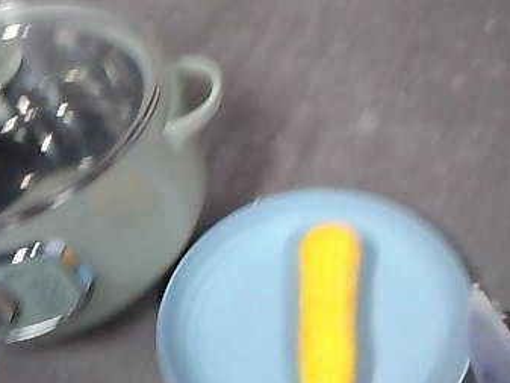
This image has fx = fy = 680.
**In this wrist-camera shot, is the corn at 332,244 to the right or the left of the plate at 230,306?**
right

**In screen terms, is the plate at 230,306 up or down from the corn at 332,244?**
down

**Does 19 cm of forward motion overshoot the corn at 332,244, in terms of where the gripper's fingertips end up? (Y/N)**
N

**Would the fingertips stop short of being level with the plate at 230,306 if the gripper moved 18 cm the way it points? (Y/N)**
Y

